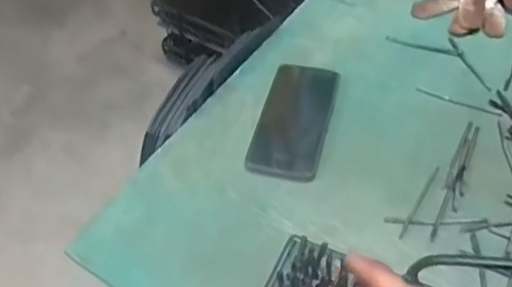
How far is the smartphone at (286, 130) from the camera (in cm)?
61.0
